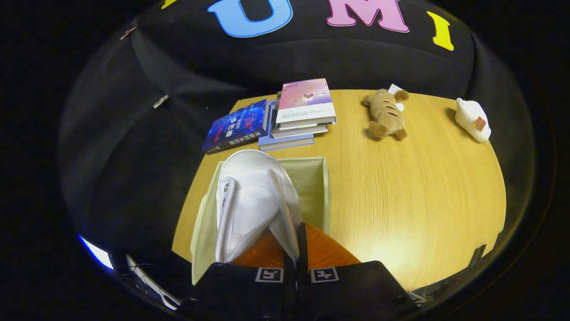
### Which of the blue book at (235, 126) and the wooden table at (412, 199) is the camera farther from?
the blue book

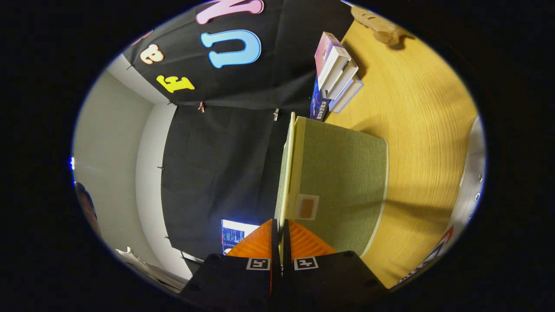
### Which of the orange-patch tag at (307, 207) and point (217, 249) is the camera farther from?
point (217, 249)

